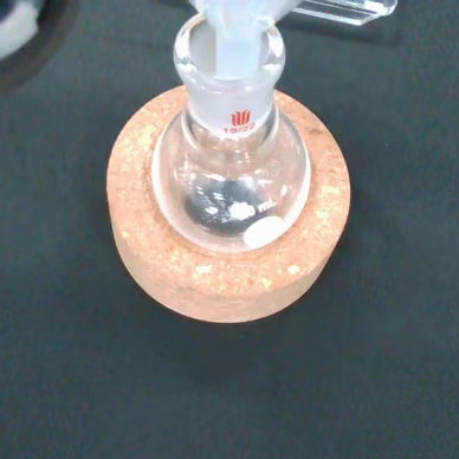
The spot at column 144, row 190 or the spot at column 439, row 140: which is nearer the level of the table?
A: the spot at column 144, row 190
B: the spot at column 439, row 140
B
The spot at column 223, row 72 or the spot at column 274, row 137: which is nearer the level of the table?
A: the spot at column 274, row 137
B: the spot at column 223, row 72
A
